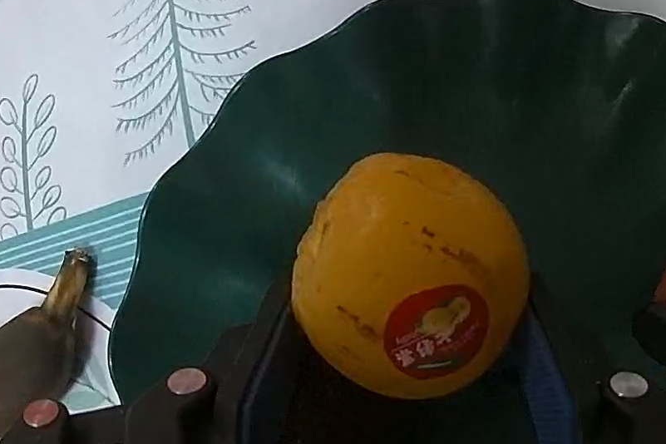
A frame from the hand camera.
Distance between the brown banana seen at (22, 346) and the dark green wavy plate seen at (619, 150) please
21.3 cm
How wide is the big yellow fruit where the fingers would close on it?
4.5 cm
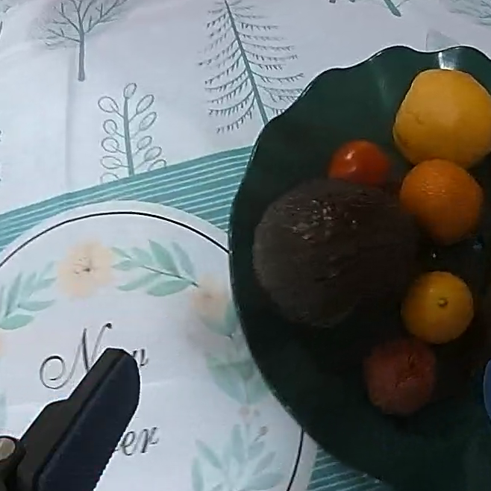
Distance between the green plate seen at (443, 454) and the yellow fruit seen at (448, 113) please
15.1 cm
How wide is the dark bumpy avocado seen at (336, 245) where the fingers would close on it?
6.4 cm
